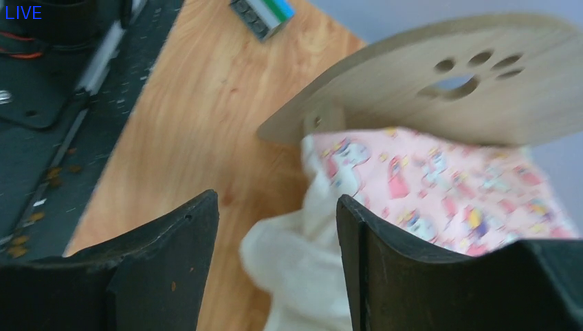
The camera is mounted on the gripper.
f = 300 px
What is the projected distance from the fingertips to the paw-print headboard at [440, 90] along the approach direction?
0.146 m
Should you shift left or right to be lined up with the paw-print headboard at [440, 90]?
Right
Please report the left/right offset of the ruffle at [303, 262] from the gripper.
0.016 m right
